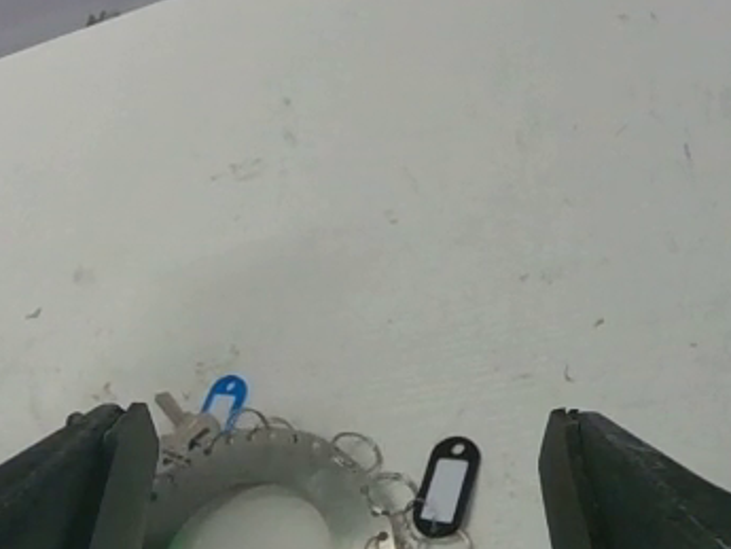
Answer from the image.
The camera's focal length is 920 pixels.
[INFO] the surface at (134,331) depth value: 52.6 centimeters
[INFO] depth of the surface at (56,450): 11.8 centimeters
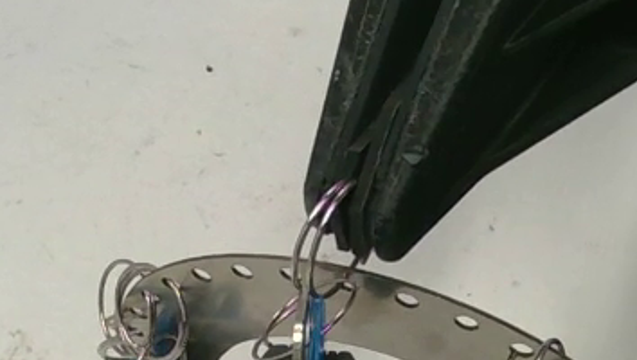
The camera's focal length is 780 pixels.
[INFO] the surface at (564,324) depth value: 42.8 centimeters
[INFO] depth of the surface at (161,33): 65.7 centimeters
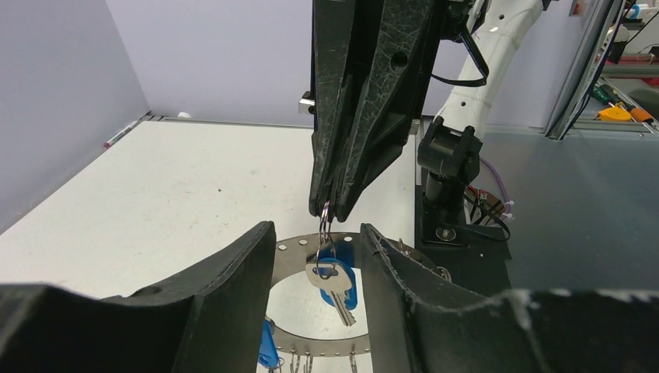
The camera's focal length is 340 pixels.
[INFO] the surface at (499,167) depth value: 65.6 centimeters
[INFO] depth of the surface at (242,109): 89.6 centimeters
